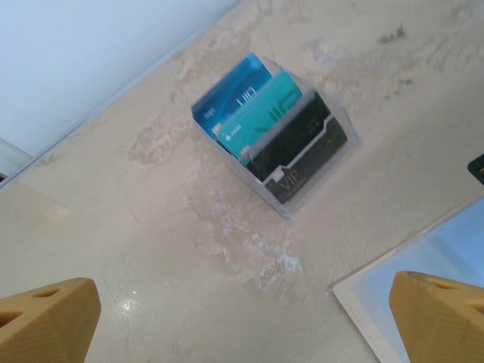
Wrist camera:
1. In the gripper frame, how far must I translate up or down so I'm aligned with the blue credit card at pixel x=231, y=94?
Moving 0.020 m up aligns it.
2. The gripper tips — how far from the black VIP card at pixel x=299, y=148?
approx 0.189 m
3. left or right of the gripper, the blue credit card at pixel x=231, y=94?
Left, that's it.
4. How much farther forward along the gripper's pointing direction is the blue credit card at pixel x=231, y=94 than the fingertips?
It's 0.226 m.
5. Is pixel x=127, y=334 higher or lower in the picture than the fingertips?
Pixel x=127, y=334 is lower in the picture.
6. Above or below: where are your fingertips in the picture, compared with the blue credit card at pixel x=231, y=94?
The fingertips appear below the blue credit card at pixel x=231, y=94 in the picture.
